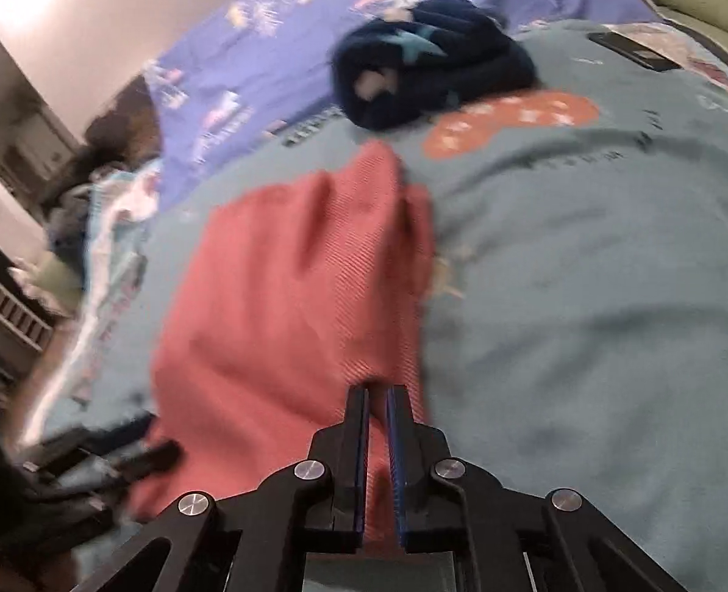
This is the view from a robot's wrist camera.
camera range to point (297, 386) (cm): 17
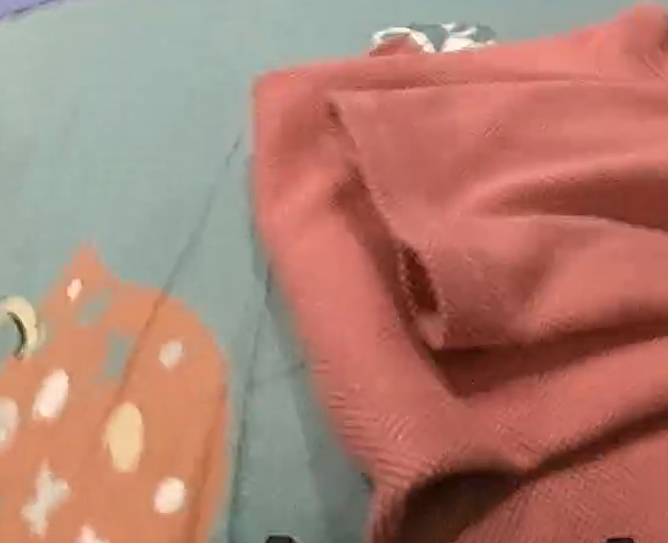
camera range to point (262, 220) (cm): 16
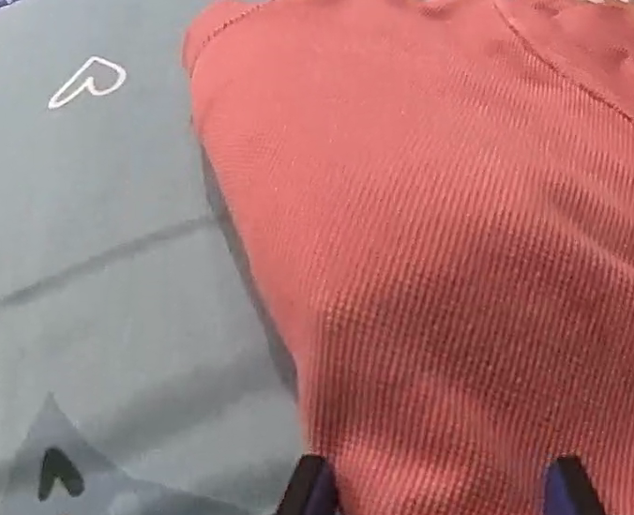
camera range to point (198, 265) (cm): 17
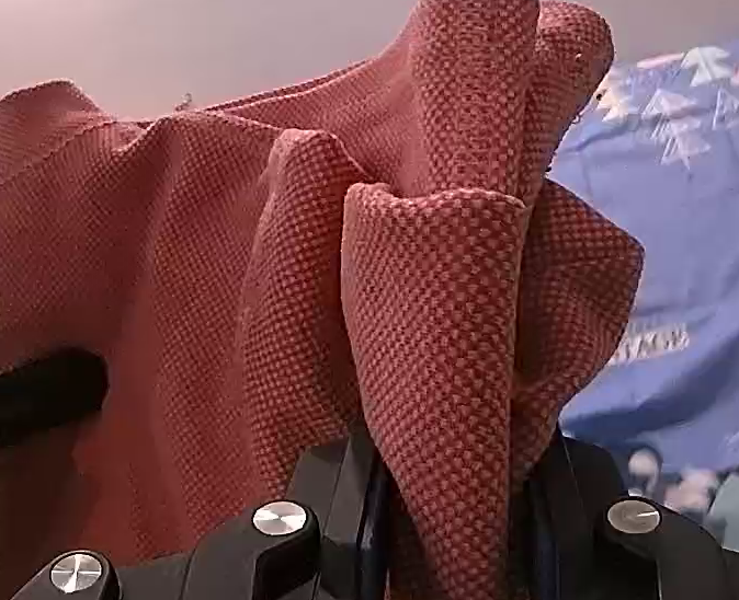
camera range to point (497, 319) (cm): 9
